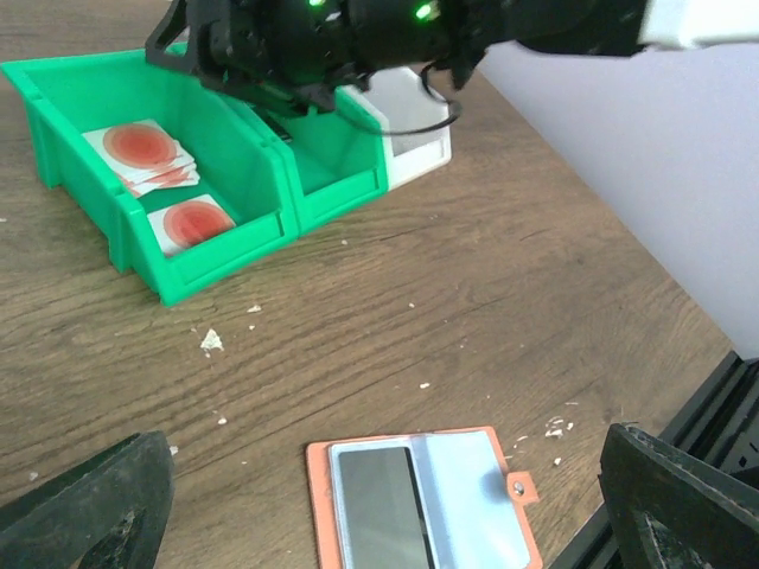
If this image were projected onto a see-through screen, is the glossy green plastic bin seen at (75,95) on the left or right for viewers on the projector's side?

left

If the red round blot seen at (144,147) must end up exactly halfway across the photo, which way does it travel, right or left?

right

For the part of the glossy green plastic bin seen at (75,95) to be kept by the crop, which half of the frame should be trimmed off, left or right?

right

